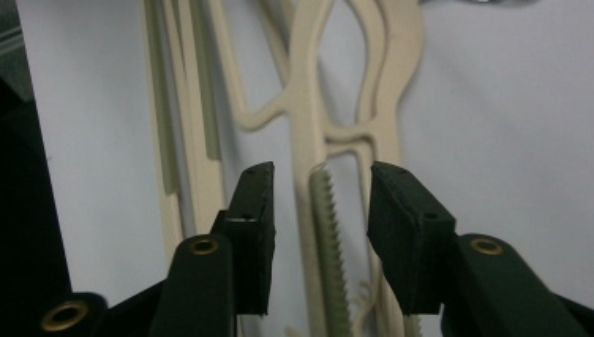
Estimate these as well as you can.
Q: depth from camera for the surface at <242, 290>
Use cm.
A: 7.6
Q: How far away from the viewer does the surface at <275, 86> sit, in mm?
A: 178
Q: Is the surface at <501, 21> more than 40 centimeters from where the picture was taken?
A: No
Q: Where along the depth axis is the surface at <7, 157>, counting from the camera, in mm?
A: 273
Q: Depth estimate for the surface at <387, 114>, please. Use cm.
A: 16.4
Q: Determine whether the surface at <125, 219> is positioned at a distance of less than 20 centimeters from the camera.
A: Yes
